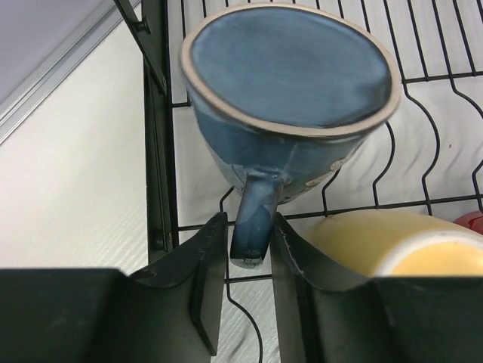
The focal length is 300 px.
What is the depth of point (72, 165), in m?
0.22
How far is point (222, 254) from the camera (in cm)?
11.8
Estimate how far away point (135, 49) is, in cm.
23.6
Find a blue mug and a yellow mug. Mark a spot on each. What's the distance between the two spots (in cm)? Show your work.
Blue mug: pixel (291, 68), depth ≈ 12.4 cm
Yellow mug: pixel (377, 242), depth ≈ 10.4 cm
Gap across the image ≈ 7.4 cm
Depth gap = 12.4 - 10.4 = 2.0 cm
Straight-line distance = sqrt(gap across the image^2 + depth gap^2) = sqrt(7.4^2 + 2.0^2) = 7.7 cm
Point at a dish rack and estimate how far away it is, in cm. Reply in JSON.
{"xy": [157, 150], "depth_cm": 16.5}
